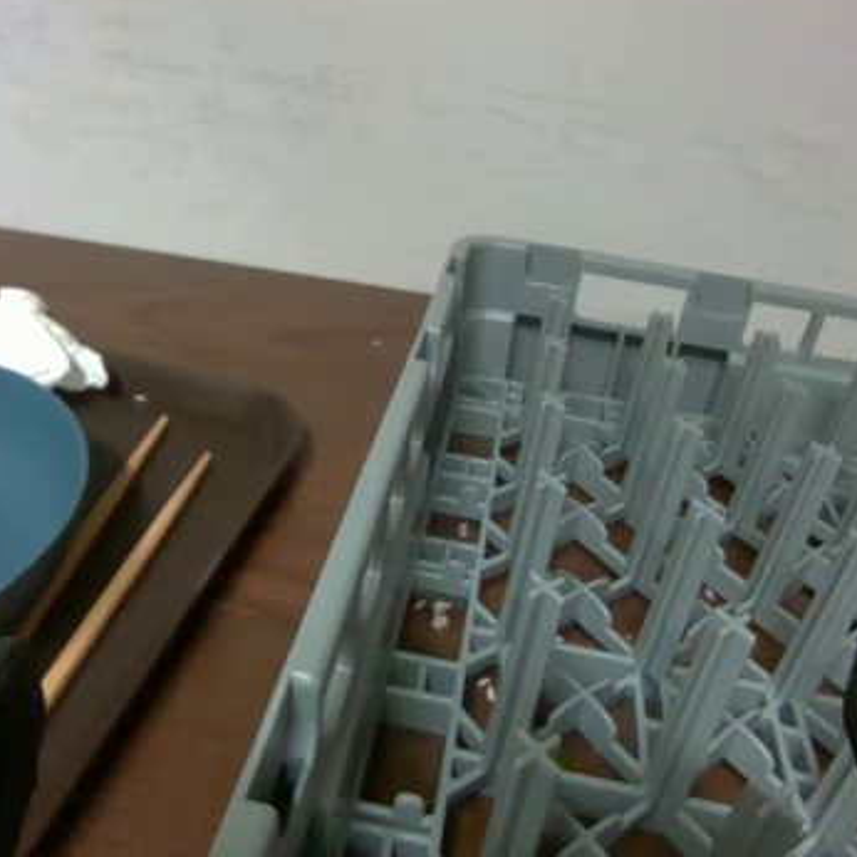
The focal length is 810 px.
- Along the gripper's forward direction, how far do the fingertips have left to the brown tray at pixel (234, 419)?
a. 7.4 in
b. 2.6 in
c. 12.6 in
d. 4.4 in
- c
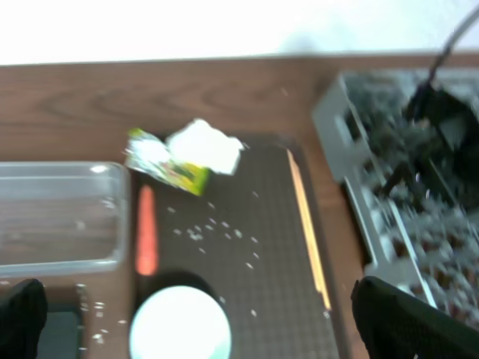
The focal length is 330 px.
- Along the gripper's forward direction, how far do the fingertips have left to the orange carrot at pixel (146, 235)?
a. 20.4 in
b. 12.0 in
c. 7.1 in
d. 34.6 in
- b
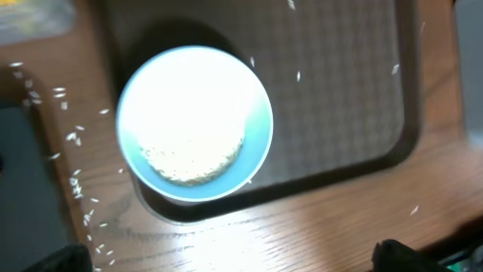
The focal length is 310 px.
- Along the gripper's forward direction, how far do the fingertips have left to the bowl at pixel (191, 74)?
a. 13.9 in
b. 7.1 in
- b
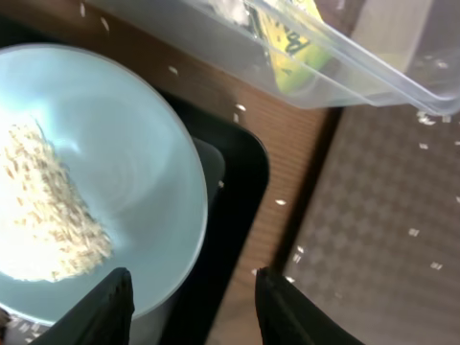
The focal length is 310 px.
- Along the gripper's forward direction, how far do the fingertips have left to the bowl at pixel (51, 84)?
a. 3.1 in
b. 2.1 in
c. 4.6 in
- a
